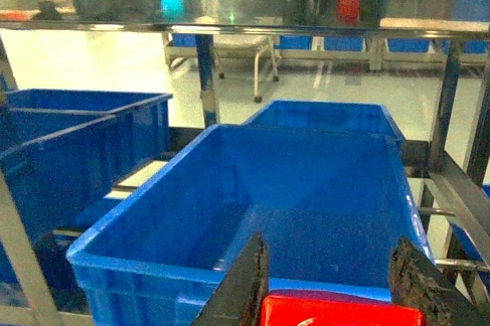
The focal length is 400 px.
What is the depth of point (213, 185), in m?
0.721
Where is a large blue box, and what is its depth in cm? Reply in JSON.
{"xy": [199, 210], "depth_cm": 65.7}
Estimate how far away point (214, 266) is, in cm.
60.7
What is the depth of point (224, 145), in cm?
74.2
